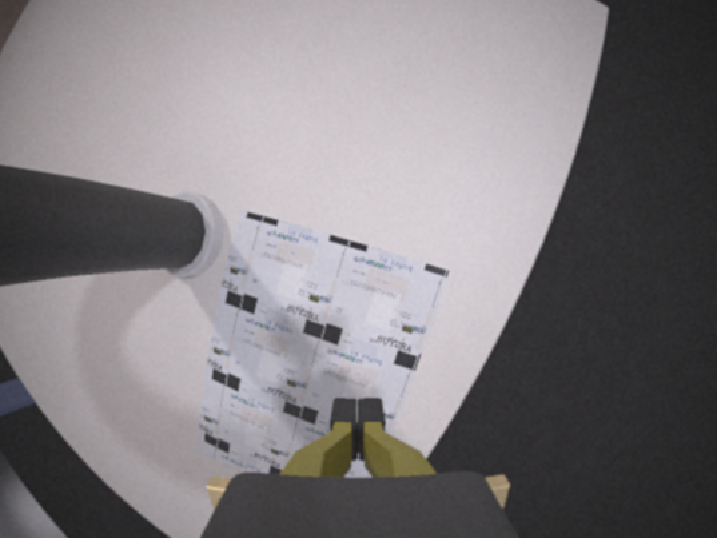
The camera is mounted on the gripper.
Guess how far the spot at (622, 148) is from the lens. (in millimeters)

approximately 1021 mm

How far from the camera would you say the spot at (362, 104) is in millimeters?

approximately 293 mm

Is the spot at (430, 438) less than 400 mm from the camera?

yes

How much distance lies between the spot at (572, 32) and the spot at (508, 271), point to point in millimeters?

approximately 292 mm

